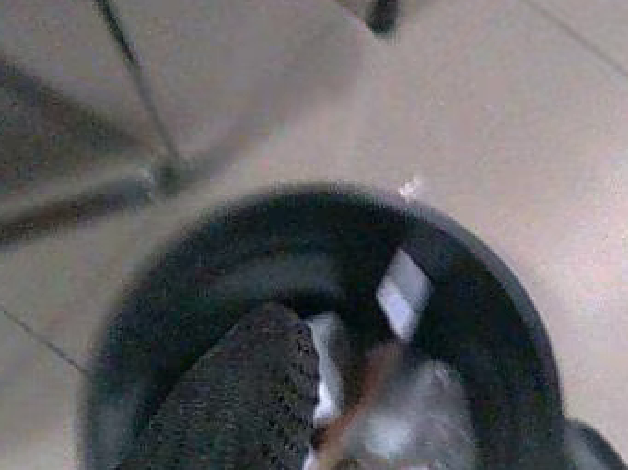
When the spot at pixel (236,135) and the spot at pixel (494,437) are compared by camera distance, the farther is the spot at pixel (236,135).
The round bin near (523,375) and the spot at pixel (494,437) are 60 mm apart.
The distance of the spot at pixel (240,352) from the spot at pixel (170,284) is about 341 mm.
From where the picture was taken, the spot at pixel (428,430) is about 483 mm away.
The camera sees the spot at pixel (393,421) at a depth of 478 mm.
